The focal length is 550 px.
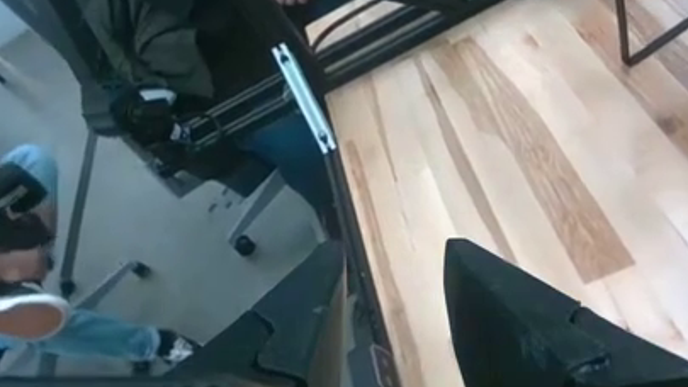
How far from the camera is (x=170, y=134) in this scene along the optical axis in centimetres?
81.8

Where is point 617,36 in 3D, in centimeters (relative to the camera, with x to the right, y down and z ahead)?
(30.8, -17.7, 60.9)

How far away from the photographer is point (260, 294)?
176.2 centimetres

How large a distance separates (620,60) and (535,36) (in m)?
0.11

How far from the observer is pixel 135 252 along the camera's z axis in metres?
2.17

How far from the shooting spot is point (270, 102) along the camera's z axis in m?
0.81

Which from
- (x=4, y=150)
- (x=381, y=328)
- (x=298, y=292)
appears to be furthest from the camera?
(x=4, y=150)

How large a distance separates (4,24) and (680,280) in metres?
4.66

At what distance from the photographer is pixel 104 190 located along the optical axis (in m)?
2.52

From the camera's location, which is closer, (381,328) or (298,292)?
(298,292)

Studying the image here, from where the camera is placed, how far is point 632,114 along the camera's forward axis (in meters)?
0.55

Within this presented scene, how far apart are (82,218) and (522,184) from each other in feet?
7.68

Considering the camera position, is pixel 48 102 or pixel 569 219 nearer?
pixel 569 219

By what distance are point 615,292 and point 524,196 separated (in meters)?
0.13

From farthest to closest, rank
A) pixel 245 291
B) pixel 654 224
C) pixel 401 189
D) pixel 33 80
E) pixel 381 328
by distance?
pixel 33 80 → pixel 245 291 → pixel 401 189 → pixel 381 328 → pixel 654 224

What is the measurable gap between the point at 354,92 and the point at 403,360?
1.253ft

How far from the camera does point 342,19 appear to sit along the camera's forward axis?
843 millimetres

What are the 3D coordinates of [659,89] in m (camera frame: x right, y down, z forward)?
(0.319, -0.106, 0.551)

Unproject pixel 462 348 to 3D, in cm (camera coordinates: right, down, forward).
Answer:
(2.0, 2.6, 9.6)

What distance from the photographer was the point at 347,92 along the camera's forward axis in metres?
0.77

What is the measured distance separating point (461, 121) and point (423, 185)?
0.309 feet

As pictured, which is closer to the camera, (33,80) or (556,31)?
(556,31)

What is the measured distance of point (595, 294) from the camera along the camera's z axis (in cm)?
47.7
